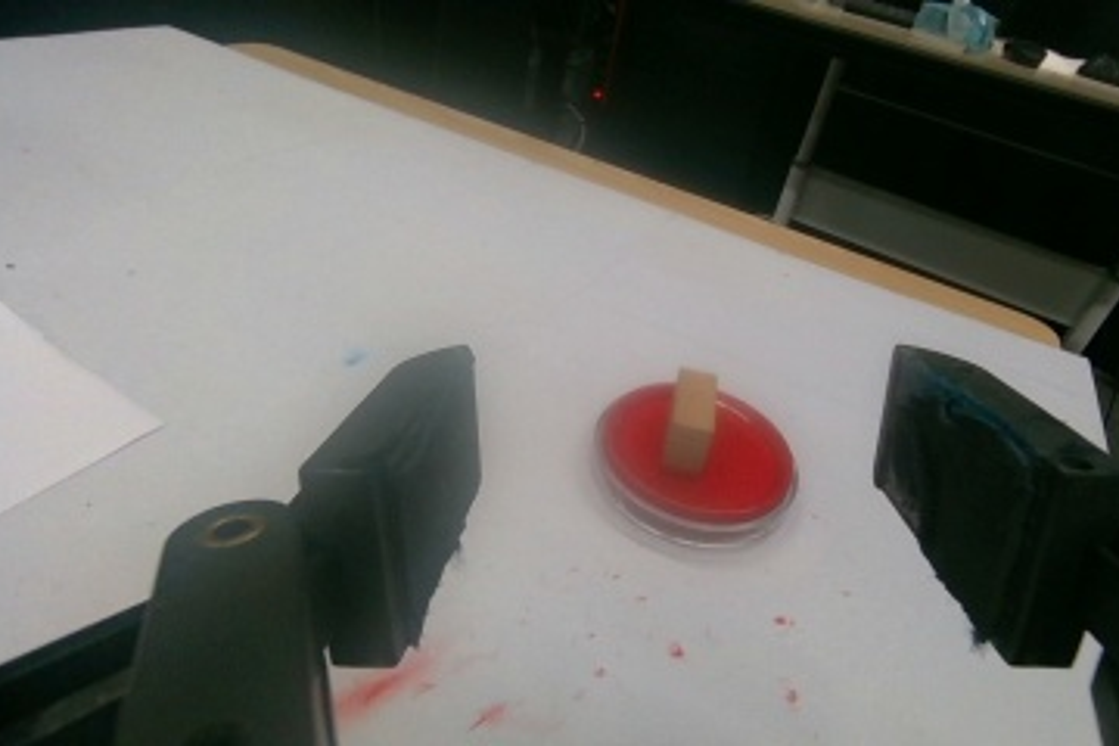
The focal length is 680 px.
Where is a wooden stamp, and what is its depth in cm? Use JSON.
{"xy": [688, 421], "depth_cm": 23.7}
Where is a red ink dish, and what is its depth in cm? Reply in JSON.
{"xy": [756, 480], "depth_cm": 25.4}
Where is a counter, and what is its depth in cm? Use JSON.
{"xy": [203, 234], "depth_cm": 34.4}
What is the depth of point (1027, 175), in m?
1.452
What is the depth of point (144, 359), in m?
0.264
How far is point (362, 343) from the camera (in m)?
0.299
